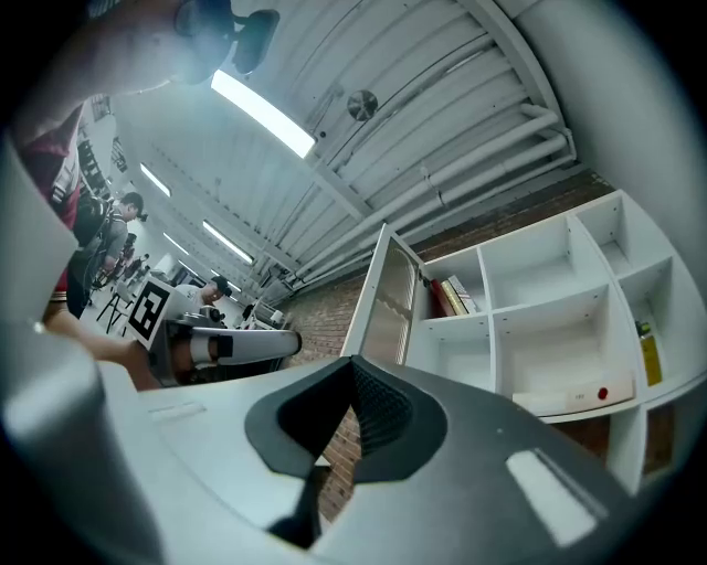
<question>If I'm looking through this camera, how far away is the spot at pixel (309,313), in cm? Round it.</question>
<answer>242 cm</answer>
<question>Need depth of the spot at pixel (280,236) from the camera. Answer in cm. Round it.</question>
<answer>271 cm</answer>
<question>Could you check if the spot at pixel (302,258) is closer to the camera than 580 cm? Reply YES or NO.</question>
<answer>YES</answer>
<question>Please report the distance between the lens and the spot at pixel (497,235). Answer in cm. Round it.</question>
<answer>86 cm</answer>
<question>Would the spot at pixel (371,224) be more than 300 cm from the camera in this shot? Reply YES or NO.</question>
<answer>NO</answer>
